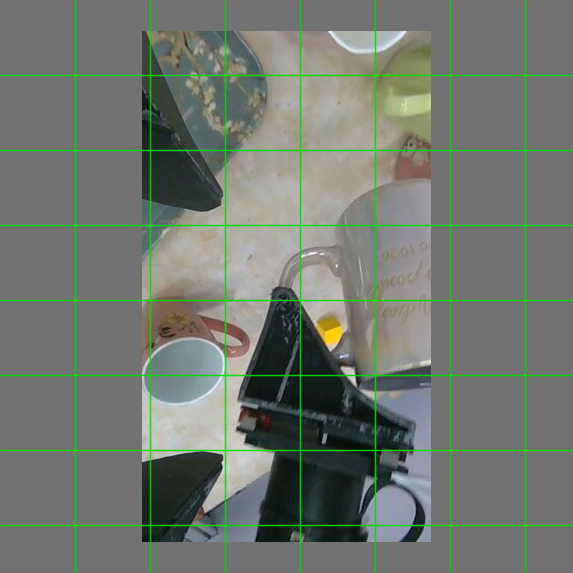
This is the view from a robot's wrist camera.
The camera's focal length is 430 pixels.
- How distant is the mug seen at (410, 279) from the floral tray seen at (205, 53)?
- Somewhere around 10.6 inches.
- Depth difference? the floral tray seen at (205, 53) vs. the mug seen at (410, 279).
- The floral tray seen at (205, 53) sits 5.3 inches further back.
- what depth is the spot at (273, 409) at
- 9.5 inches or so.
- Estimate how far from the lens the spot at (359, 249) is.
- The spot at (359, 249) sits about 10.3 inches away.
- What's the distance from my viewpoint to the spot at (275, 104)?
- 16.6 inches, roughly.
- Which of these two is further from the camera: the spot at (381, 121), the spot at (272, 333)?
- The spot at (381, 121) sits farther back.
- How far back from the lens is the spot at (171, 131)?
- 3.9 inches.
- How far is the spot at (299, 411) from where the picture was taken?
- 9.3 inches or so.
